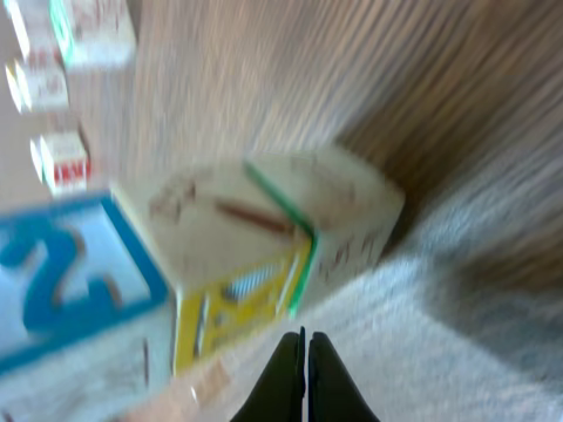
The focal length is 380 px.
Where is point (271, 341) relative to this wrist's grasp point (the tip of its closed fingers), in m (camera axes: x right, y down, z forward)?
(-0.010, 0.024, 0.076)

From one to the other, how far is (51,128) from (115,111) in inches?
10.33

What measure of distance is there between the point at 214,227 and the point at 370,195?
0.129ft

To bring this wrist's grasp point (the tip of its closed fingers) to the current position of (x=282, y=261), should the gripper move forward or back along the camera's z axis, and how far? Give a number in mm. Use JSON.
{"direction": "back", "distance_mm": 18}

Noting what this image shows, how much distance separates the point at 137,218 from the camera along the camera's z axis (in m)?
0.073

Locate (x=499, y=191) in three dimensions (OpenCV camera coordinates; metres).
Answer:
(0.045, -0.004, 0.075)

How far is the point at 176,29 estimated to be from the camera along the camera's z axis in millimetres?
165

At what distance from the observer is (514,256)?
7.6cm

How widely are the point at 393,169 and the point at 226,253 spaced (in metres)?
0.048

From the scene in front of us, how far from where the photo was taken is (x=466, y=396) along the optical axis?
0.095 metres

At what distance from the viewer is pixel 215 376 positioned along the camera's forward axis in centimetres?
24.3

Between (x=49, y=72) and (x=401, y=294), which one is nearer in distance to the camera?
(x=401, y=294)

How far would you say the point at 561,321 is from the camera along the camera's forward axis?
0.236 ft

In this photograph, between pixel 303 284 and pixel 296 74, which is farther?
pixel 296 74

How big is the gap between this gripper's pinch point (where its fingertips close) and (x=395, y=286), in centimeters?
3.1

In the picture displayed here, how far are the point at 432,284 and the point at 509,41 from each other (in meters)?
0.057

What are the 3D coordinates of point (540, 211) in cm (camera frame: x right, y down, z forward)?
(5.0, 0.0, 7.0)

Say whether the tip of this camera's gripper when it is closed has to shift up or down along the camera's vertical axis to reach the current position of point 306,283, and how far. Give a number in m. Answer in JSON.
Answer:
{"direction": "up", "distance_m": 0.018}

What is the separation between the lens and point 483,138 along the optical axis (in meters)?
0.075

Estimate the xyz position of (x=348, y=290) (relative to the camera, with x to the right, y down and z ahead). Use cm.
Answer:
(2.2, 2.5, 12.1)

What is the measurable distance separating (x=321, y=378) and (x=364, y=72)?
0.071m

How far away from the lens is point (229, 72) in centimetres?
14.2

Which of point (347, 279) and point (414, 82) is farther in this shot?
point (347, 279)

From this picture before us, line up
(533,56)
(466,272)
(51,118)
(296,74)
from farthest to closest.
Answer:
(51,118)
(296,74)
(466,272)
(533,56)

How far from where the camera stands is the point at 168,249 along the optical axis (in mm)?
69

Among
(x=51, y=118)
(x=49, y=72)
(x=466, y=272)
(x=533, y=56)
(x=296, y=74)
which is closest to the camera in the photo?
(x=533, y=56)
